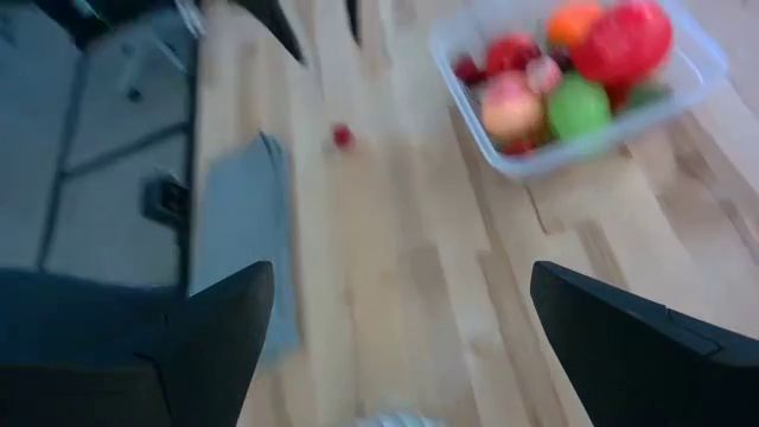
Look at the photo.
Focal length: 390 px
[request] Someone facing the camera is told to glance toward the red fruit near (x=512, y=51). With 12 o'clock straight ahead, should they glance nearer 9 o'clock or 3 o'clock?
A) 3 o'clock B) 9 o'clock
[reply] B)
[request] Which half of the photo should I crop off to keep the produce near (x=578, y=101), right or left?
A) right B) left
[reply] B)
